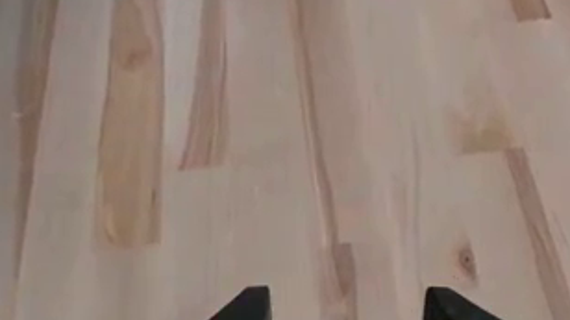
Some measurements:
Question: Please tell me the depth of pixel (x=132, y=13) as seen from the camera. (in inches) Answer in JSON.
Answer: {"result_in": 18.3}

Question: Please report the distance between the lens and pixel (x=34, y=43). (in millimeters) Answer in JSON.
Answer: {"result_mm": 463}

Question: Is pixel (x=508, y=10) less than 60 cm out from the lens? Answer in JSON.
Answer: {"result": true}

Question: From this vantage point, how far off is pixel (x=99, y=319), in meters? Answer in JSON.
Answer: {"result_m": 0.332}

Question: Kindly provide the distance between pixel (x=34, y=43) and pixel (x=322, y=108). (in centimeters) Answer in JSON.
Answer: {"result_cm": 22.9}

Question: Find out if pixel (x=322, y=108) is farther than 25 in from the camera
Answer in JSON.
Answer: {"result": false}

